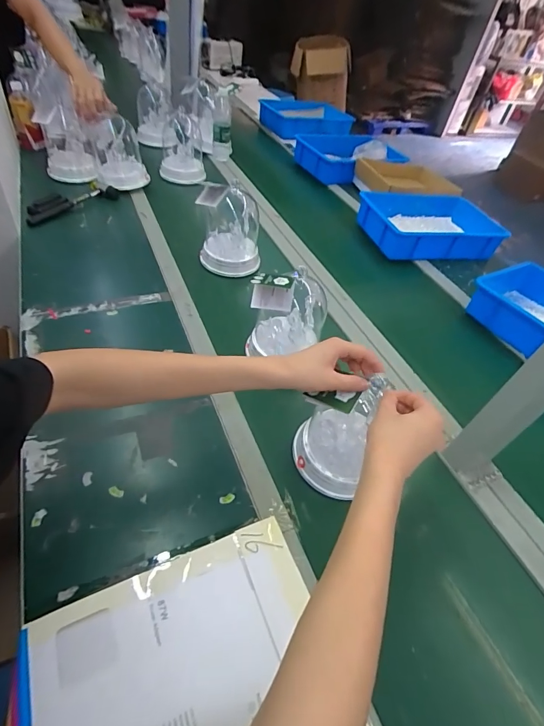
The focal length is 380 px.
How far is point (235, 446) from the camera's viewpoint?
23.90 inches

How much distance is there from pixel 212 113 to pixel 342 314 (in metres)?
1.143

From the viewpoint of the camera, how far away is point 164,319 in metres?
0.825

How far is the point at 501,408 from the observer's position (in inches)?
22.38

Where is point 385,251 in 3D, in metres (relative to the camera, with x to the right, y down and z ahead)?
(0.338, -0.334, 1.135)

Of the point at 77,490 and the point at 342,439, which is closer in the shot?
the point at 77,490

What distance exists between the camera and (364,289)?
109.0 centimetres

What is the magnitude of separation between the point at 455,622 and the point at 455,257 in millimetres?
965

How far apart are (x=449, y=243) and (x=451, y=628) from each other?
96.0cm

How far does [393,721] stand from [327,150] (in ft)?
5.831

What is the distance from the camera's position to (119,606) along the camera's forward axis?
45.1 centimetres

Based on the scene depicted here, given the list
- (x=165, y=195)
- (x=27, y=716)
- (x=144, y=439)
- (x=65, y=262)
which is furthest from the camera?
(x=165, y=195)

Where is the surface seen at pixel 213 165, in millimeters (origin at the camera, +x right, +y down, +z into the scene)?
(-227, -769, 1483)

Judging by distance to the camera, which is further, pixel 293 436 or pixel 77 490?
pixel 293 436

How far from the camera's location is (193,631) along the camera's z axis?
1.457ft

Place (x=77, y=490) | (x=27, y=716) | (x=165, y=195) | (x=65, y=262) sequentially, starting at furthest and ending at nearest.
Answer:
(x=165, y=195)
(x=65, y=262)
(x=77, y=490)
(x=27, y=716)

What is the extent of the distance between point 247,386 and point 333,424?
0.222 m

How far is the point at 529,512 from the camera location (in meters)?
0.629

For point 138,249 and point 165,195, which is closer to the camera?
point 138,249

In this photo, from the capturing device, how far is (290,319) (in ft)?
2.474

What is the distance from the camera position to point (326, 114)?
189.3cm

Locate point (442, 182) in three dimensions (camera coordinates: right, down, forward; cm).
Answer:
(63.2, -67.1, 141.3)

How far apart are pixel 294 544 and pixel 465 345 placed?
74.7cm
